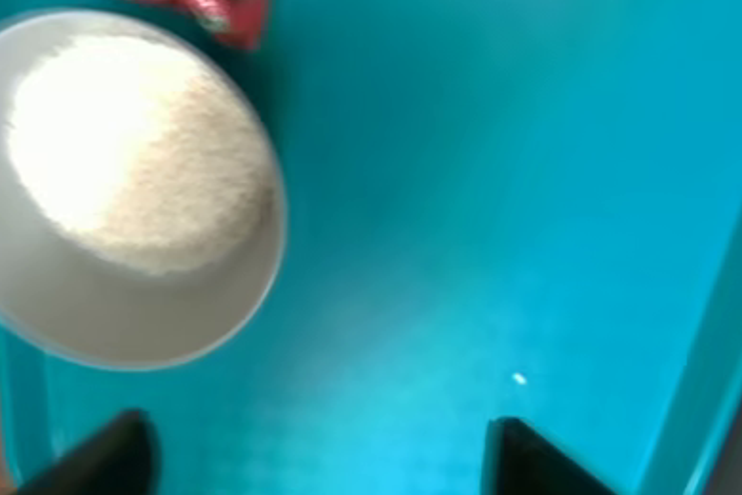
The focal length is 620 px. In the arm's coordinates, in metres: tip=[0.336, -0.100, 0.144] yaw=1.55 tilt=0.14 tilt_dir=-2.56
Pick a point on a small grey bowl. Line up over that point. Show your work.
Small grey bowl: pixel (117, 318)
Spot straight below the gripper: (353, 180)
Gap right in the picture ~ -0.088 m
Gap up in the picture ~ -0.050 m
Picture right, in the arm's axes = (cos(yaw), sin(yaw)) = (cos(1.55), sin(1.55)) = (0.021, 1.000)
Picture up, in the arm's axes = (-sin(yaw), cos(yaw)) = (-1.000, 0.021)
Move = gap right * picture right + gap up * picture up = -0.088 * (0.021, 1.000) + (-0.050) * (-1.000, 0.021) = (0.048, -0.089) m
New position = tip + move = (0.336, -0.100) + (0.048, -0.089) = (0.384, -0.189) m
Length of the move = sqrt(0.048**2 + (-0.089)**2) = 0.101 m
Lined up already (within 0.02 m)? 0.101 >= 0.02, so no
